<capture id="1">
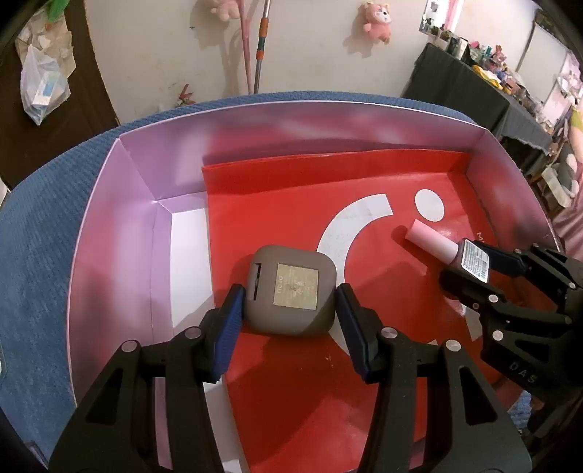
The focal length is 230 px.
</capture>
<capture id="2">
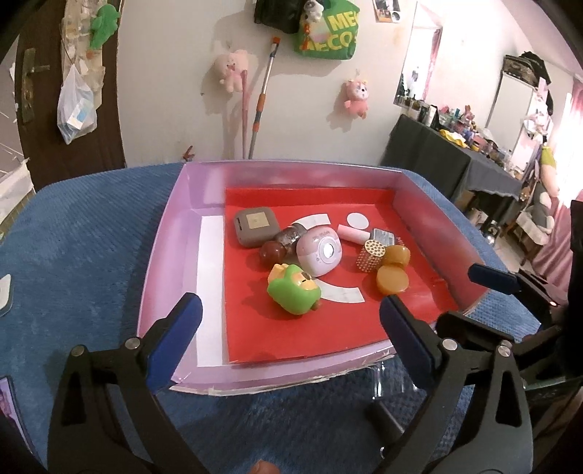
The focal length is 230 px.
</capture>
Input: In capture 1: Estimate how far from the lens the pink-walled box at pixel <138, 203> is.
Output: About 5.0 in from the camera.
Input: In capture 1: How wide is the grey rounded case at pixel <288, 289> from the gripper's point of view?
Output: Probably around 1.7 in.
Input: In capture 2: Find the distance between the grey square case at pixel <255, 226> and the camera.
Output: Somewhere near 9.5 in.
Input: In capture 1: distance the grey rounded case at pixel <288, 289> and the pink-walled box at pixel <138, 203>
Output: They're about 4.5 in apart.
